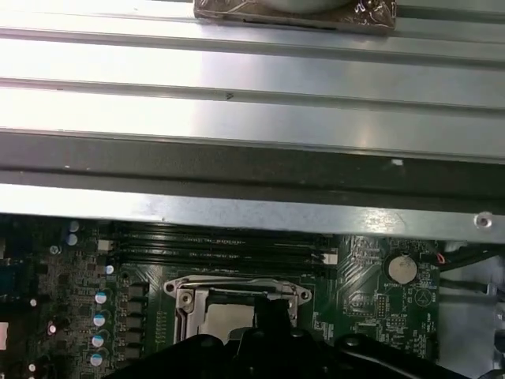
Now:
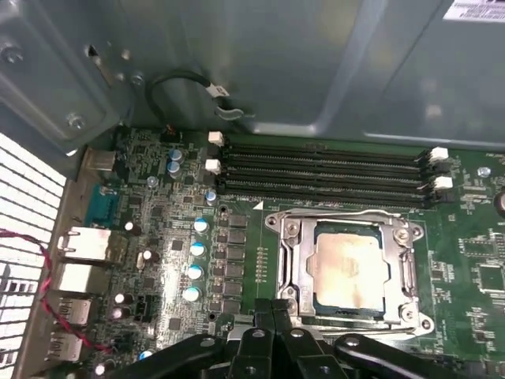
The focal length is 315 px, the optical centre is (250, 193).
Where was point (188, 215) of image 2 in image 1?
[92, 282]
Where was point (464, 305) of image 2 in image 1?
hidden
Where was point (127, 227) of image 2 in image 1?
[32, 304]
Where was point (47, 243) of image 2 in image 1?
out of view
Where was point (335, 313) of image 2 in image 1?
hidden
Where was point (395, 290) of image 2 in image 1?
hidden
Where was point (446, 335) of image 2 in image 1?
out of view
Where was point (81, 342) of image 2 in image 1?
out of view
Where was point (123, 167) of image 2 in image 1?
[23, 240]
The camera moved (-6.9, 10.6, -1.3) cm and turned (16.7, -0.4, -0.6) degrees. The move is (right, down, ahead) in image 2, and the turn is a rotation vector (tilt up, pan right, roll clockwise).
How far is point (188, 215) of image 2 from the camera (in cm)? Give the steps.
Match in image 1: (92, 282)
Lens distortion: small
Corrected for the turn = (92, 282) rotated by (-16.7, 0.4, 0.6) degrees = (71, 391)
Disparity in y = 391 - 215 = 176 px
Pixels from centre = 391 - 193 = 198 px
Depth = (focal length × move down - pixels from centre × move ahead) / disparity = (315 × 10.6 - 198 × (-1.3)) / 176 = (3339 - (-257.4)) / 176 = 3596.4 / 176 = 20.4 cm
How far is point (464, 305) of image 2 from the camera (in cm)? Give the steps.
Match in image 1: hidden, so can't triangulate
Depth ≈ 18.8 cm
